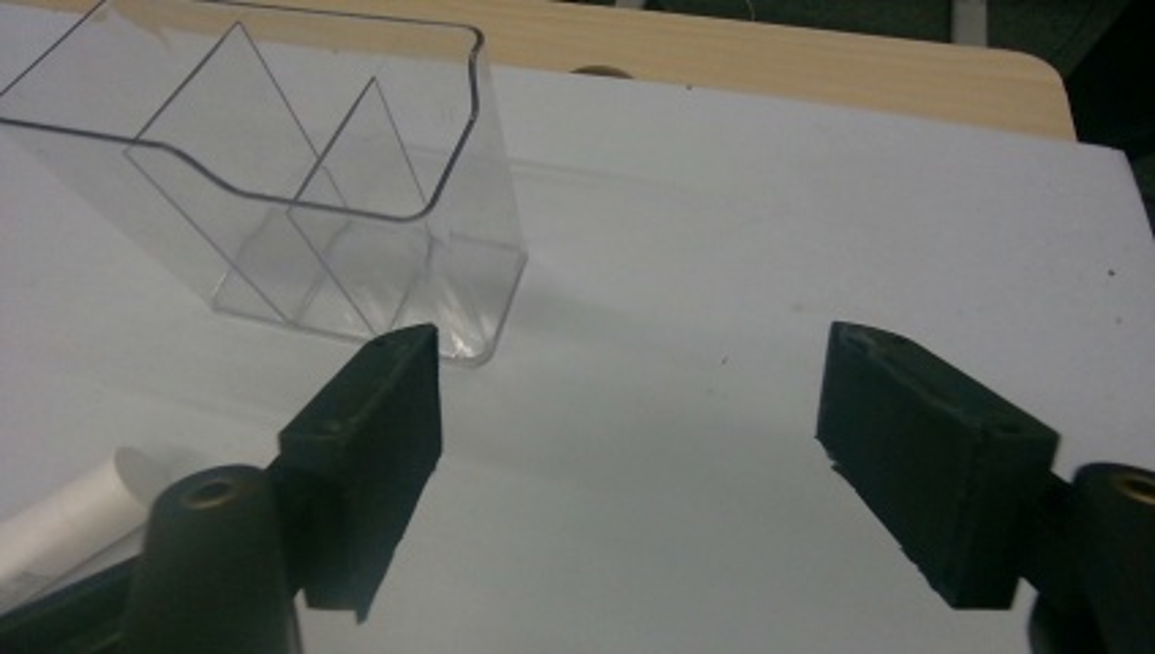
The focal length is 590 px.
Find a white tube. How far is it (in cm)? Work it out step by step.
Position in the image: (91, 513)
Edges: (52, 497), (91, 556)
Size in the image = √((91 - 52)² + (556 - 497)²) = 71 px
True size ≈ 2.2 cm
Depth = focal length · true size / size in the image = 590 · 2.2 / 71 = 18.3 cm
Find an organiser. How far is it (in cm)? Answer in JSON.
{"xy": [273, 137], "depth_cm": 22.5}
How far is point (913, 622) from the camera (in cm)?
17.4
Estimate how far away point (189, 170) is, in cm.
16.2
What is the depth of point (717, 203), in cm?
26.0
